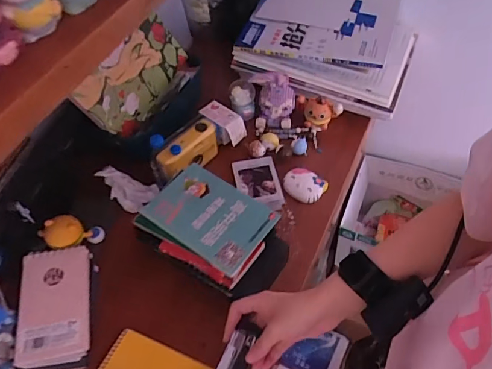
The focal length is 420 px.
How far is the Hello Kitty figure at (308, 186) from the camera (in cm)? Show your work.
Opposite edges: (286, 173), (320, 197)
Actual span ≈ 6.5 cm
Span in pixels = √((320 − 286)² + (197 − 173)²) = 42 px
Distance = focal length × actual span / span in pixels = 420 × 6.5 / 42 = 65.0 cm
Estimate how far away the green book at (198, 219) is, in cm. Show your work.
Opposite edges: (160, 190), (257, 247)
Actual span ≈ 13.9 cm
Span in pixels = √((257 − 160)² + (247 − 190)²) = 113 px
Distance = focal length × actual span / span in pixels = 420 × 13.9 / 113 = 51.7 cm
